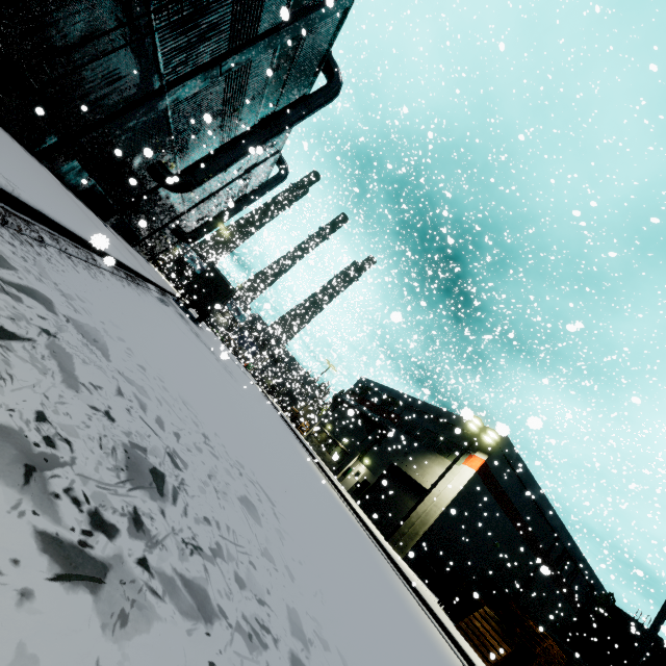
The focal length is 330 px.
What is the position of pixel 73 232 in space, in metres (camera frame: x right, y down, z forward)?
(-4.68, -1.81, 6.01)

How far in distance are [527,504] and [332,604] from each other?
27707mm

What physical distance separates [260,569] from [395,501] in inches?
1011

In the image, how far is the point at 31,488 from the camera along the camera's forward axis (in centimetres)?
144

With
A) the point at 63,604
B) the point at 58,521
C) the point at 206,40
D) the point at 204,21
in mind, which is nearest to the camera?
the point at 63,604

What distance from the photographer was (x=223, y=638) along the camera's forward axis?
1.77 metres

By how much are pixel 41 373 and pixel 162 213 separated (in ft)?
85.0

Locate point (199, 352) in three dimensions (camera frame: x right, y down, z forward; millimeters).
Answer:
(-4944, 712, 12312)

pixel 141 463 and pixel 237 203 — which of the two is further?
pixel 237 203

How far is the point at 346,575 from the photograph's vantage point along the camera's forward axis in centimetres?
541

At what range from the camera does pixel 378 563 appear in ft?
35.2

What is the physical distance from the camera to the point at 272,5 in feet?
40.1

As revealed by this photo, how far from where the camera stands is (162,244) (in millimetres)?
31578

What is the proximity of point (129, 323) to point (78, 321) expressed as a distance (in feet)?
7.26

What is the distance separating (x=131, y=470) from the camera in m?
2.23

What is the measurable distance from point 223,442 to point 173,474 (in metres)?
2.29

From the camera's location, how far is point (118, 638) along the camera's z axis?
126 centimetres

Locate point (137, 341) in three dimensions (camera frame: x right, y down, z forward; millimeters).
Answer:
(-3046, 138, 5199)

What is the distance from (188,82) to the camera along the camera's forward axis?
12555mm

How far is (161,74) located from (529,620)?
85.2ft

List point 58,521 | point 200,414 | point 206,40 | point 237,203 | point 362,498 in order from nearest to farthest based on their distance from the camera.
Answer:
point 58,521 < point 200,414 < point 206,40 < point 362,498 < point 237,203

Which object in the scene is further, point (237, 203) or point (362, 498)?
point (237, 203)

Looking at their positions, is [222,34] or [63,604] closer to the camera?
[63,604]
